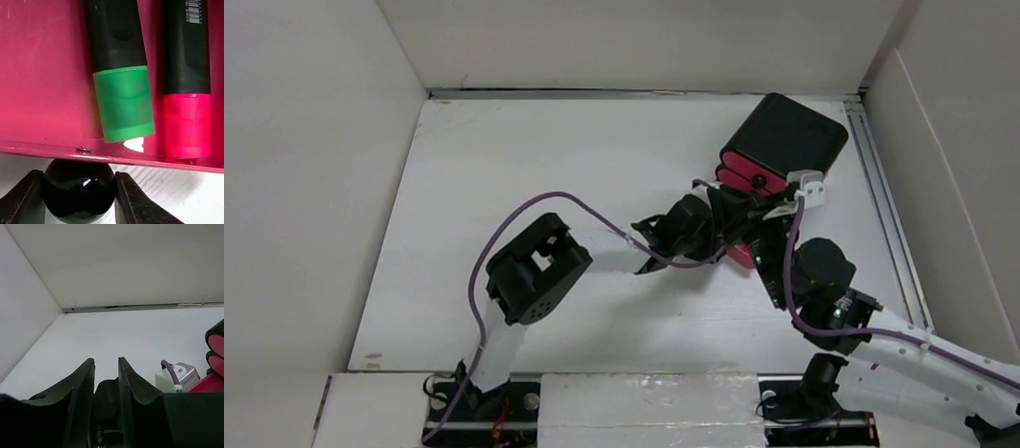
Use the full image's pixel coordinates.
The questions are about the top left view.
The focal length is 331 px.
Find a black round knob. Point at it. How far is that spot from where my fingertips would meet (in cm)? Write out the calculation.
Where the fingertips would meet: pixel (82, 177), depth ~ 14.9 cm
Black round knob: pixel (79, 195), depth ~ 12.5 cm
Ahead = object depth - fingertip depth = 12.5 - 14.9 = -2.4 cm
Right of the fingertips ~ 0.0 cm
Down from the fingertips ~ 0.4 cm
Total distance = sqrt(ahead**2 + right**2 + down**2) = sqrt((-2.4)**2 + 0.0**2 + 0.4**2) = 2.4 cm
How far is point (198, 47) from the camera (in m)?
0.166
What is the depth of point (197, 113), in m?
0.167
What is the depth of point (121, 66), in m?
0.152
